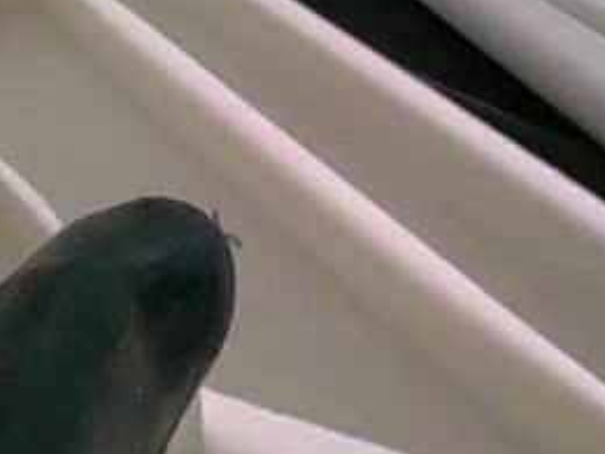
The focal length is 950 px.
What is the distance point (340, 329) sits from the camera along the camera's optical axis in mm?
267

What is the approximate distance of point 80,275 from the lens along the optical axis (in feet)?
0.256

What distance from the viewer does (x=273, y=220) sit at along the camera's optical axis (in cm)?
30.6

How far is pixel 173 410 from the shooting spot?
0.301ft

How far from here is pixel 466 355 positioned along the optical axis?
0.246 meters

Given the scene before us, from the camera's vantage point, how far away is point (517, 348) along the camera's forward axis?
23.3 centimetres

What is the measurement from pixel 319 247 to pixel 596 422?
10.3 centimetres

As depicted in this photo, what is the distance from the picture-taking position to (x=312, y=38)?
0.337 meters

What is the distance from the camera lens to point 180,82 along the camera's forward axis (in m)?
0.328

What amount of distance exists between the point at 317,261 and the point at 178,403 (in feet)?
0.645

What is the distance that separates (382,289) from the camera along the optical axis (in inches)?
10.52

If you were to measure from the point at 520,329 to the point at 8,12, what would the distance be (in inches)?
11.29

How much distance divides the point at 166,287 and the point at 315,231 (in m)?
0.201

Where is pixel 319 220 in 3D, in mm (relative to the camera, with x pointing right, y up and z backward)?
(5, 2, -284)

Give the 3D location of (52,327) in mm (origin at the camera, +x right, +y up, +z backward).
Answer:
(-19, -7, -72)

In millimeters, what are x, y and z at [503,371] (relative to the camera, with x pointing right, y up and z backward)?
(51, -37, -237)
